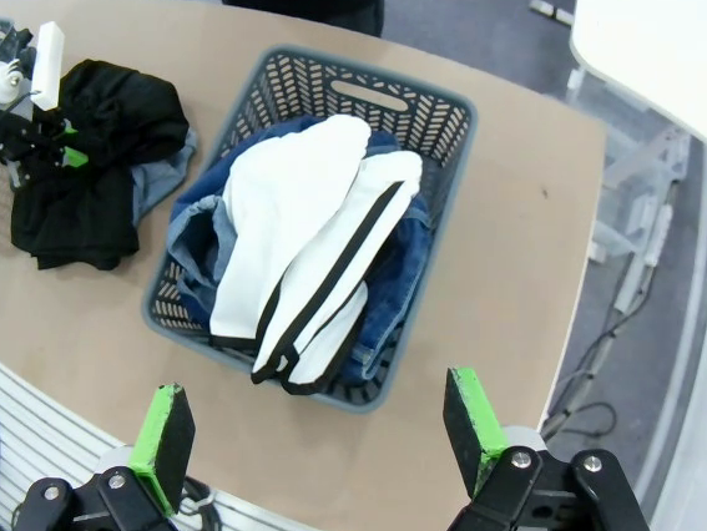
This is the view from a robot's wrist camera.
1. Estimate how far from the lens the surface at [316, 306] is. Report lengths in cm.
32.0 cm
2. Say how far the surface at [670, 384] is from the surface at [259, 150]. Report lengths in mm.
1633 mm
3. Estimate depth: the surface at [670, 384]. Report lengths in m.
1.319 m
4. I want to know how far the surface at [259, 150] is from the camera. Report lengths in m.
0.378 m
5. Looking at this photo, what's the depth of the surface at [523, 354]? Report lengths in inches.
18.8 in
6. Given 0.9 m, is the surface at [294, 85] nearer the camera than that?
yes
